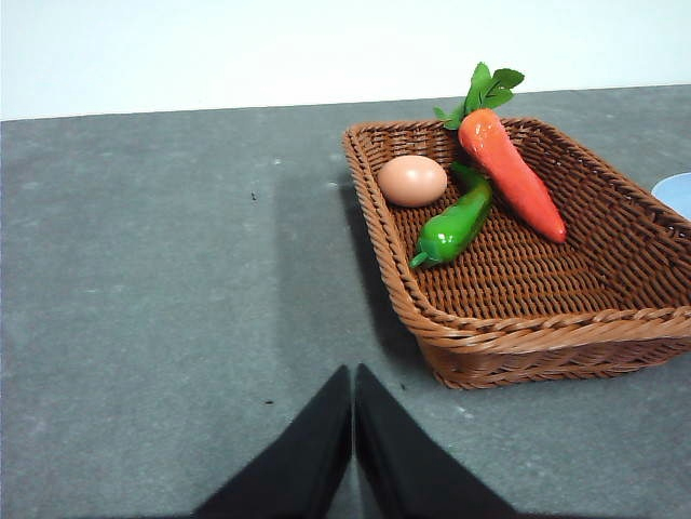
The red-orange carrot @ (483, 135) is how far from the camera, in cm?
42.0
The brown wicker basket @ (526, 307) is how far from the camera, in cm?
31.8
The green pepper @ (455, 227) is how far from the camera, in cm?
34.3
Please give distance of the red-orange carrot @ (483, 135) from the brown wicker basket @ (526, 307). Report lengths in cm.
17.0
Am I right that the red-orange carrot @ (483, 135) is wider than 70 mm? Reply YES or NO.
NO
